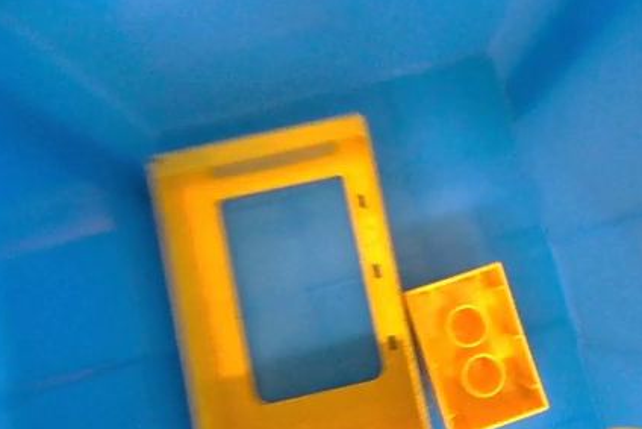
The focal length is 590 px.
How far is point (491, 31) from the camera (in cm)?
19.0
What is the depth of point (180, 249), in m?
0.188
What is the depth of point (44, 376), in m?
0.108
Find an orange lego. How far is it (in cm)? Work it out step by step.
Location: (465, 320)
Edge pixels: (451, 278), (500, 425)
Span in the image = √((500 - 451)² + (425 - 278)²) = 155 px
Real span ≈ 4.7 cm
Distance from the camera = focal length × real span / span in the image = 590 × 4.7 / 155 = 17.9 cm
